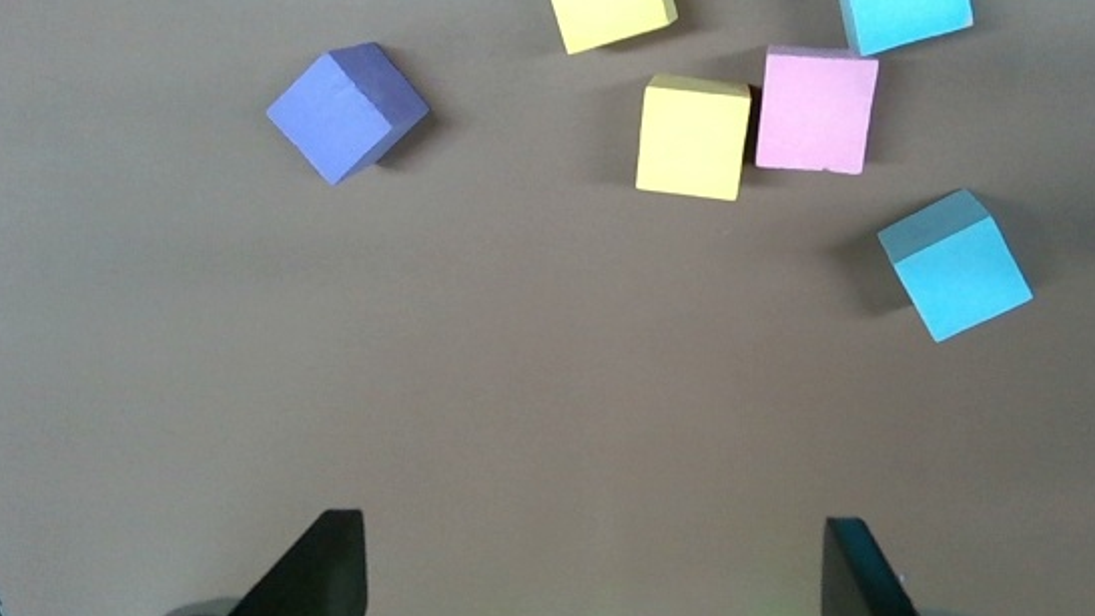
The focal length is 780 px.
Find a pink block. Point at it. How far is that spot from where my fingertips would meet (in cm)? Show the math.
Where the fingertips would meet: at (595, 557), depth ~ 16.4 cm
Pink block: at (819, 93), depth ~ 42.7 cm
Forward = object depth - fingertip depth = 42.7 - 16.4 = 26.3 cm
Right of the fingertips ~ 10.7 cm
Down from the fingertips ~ -15.6 cm
Distance = sqrt(forward**2 + right**2 + down**2) = sqrt(26.3**2 + 10.7**2 + (-15.6)**2) = 32.4 cm
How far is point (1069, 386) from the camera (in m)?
0.532
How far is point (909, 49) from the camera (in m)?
0.470
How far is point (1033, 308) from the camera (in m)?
0.516
